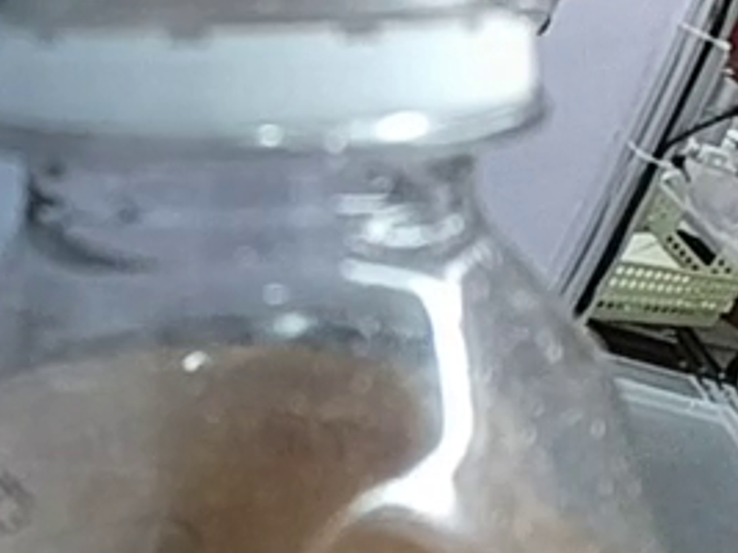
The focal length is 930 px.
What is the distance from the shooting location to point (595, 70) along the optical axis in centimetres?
74.5

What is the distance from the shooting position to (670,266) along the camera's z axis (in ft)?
3.459

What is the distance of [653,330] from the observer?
1049mm

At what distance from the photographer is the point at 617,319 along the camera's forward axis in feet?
3.388

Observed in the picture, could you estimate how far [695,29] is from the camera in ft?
2.383

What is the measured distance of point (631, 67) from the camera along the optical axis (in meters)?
0.750

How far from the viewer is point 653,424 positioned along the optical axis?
83.7cm

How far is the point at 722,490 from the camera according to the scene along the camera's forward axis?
780 mm
